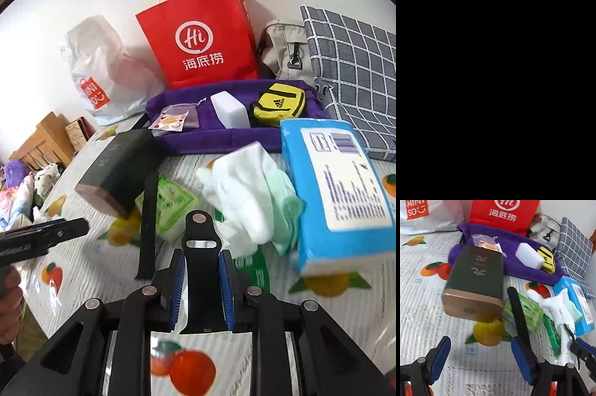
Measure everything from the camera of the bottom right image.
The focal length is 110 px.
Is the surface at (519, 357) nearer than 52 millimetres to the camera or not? nope
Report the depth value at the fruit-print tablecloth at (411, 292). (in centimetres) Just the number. 16.2
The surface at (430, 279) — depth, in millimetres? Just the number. 191
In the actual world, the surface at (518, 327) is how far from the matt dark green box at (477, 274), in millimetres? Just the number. 106
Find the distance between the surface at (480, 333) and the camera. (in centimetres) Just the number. 16.8
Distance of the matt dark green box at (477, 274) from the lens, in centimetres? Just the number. 14.9
